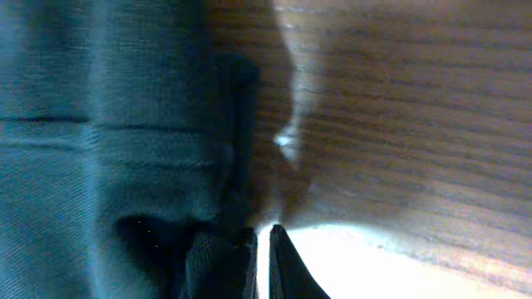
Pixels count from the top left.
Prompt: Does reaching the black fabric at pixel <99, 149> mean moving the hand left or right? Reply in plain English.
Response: Confirmed: left.

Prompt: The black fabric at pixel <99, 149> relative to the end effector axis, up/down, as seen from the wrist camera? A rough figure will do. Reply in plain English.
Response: Just 4 cm up.

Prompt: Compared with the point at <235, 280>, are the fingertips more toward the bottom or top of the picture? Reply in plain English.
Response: The fingertips are closer to the top edge than the point at <235, 280>.

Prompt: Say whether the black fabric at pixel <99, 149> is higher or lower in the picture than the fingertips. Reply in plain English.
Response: In the picture, the black fabric at pixel <99, 149> appears higher than the fingertips.

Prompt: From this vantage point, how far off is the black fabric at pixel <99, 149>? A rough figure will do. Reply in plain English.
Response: Looks like 8 cm.

